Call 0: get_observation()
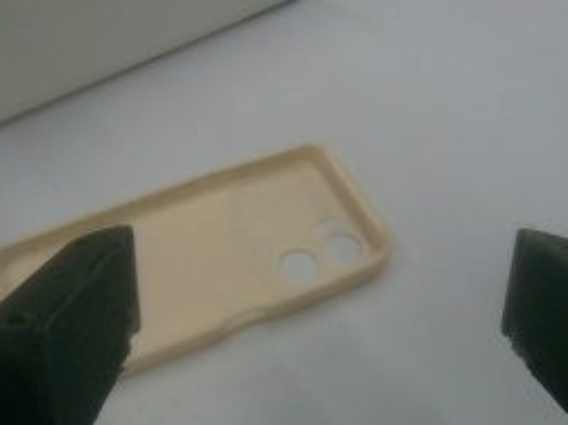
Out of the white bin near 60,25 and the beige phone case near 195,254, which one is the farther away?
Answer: The white bin
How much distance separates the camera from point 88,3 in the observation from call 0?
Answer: 10.5 inches
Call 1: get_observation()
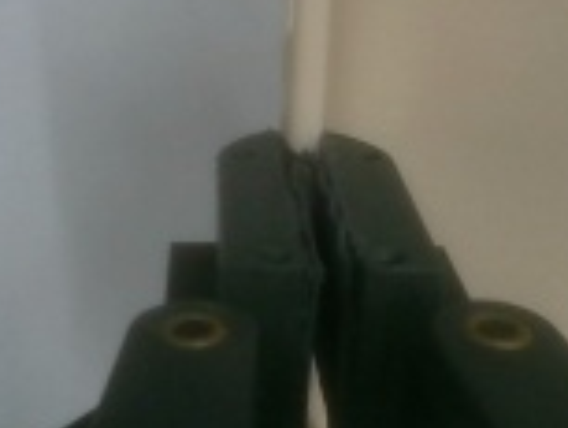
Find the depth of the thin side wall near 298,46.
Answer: 4.5 inches
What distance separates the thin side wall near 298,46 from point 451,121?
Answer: 1.9 inches
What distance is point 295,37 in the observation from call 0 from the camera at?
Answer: 12.4 inches
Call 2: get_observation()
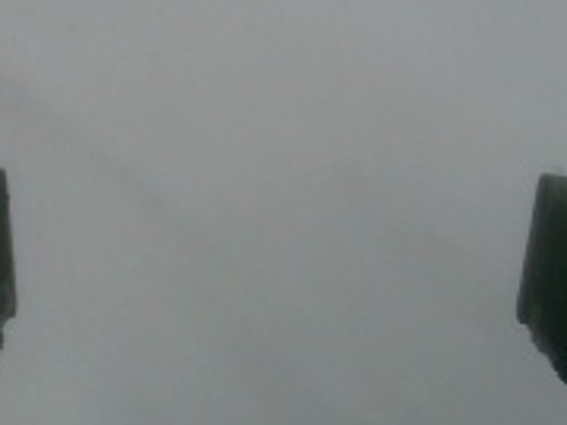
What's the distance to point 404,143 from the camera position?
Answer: 9.9 inches
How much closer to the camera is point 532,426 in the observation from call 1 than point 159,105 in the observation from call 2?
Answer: 7.7 inches
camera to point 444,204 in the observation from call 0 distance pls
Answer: 8.8 inches
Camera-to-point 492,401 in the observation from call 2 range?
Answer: 7.9 inches
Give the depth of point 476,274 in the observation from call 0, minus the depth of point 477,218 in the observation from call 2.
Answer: -1.4 inches
